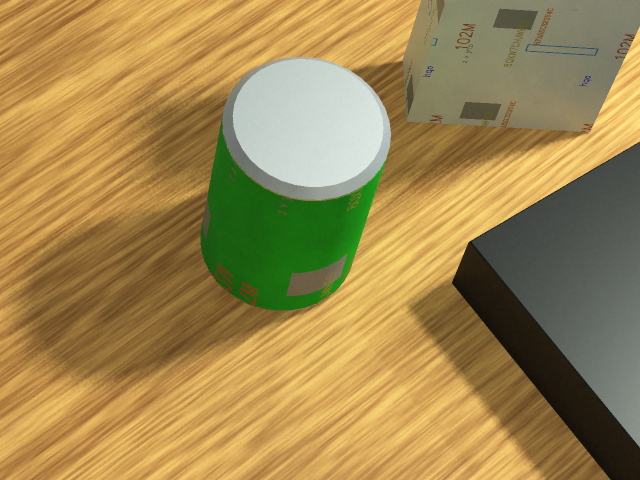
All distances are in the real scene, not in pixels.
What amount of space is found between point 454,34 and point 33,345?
0.799ft

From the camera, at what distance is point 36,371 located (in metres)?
0.95

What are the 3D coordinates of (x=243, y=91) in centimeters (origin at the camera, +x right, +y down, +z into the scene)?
(-3.3, -6.5, 90.9)

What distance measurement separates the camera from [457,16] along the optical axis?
96.9cm

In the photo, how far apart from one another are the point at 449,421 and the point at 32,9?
0.30 m

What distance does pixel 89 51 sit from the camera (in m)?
1.04

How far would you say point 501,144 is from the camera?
3.439ft

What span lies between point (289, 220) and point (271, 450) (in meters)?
0.11

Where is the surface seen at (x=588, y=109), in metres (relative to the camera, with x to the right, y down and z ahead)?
(0.134, -0.065, 1.041)

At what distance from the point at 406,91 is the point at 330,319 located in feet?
0.44

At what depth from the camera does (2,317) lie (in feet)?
3.15

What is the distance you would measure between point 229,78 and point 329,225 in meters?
0.16

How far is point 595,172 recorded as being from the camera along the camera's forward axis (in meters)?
1.00

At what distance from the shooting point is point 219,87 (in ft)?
3.42

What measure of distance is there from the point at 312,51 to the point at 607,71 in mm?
151

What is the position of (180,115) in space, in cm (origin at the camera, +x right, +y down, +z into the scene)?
(-6.9, -6.1, 102.9)

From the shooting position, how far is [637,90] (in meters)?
1.08

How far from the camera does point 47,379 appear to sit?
948 millimetres
